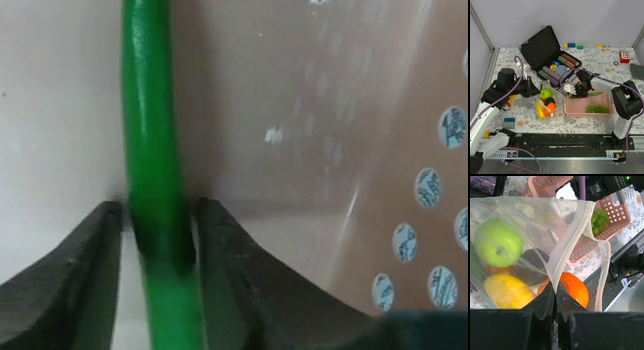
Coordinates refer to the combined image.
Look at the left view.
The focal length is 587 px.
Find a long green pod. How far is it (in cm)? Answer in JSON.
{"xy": [150, 67], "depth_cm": 12.4}
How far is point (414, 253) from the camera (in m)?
0.135
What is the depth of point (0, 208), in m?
0.147
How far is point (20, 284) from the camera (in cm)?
9.0
